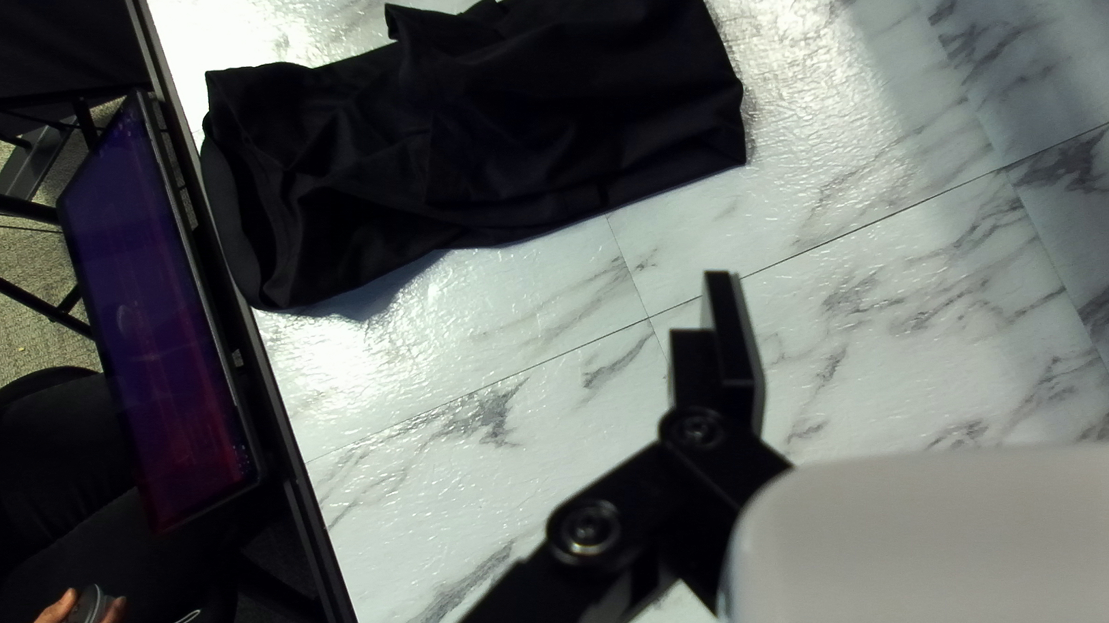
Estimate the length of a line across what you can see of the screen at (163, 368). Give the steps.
Actual size ≈ 33.6 cm
Edge pixels: (96, 149), (207, 507)
Apparent size = sqrt((207 - 96)^2 + (507 - 149)^2) = 375 px
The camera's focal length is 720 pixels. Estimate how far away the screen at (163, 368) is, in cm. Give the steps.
Depth = focal length * actual size / apparent size = 720 * 33.6 / 375 = 64.5 cm
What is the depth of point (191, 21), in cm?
64.1
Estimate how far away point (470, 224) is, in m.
0.59
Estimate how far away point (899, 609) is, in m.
0.07
